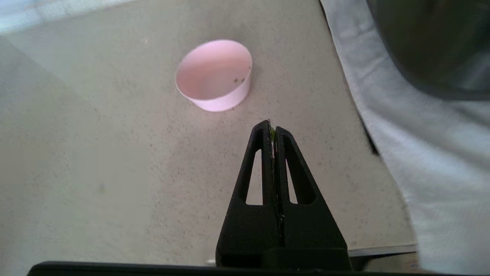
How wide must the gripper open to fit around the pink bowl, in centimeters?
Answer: 12
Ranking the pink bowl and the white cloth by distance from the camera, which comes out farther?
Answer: pink bowl
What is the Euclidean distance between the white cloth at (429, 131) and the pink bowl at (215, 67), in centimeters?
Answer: 32
